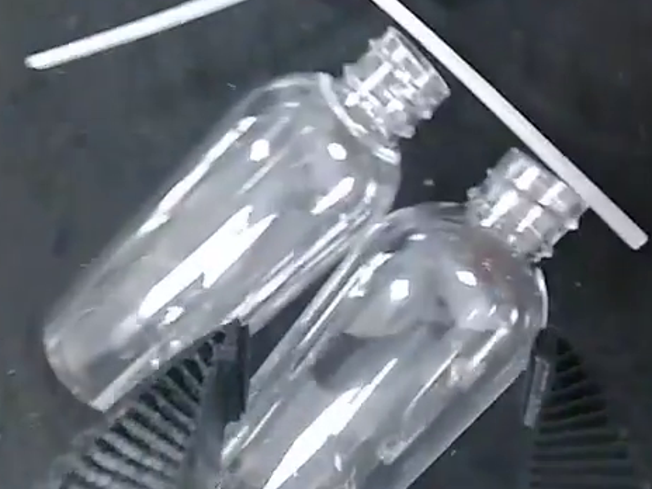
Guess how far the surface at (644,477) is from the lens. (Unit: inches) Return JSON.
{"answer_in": 3.5}
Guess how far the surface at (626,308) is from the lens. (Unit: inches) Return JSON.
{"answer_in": 5.4}
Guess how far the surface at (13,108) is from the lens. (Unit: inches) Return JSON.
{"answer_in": 8.5}
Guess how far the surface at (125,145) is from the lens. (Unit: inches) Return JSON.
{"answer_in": 7.7}
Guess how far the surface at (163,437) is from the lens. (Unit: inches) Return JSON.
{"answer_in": 3.9}
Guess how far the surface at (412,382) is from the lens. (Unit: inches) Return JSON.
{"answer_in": 4.7}
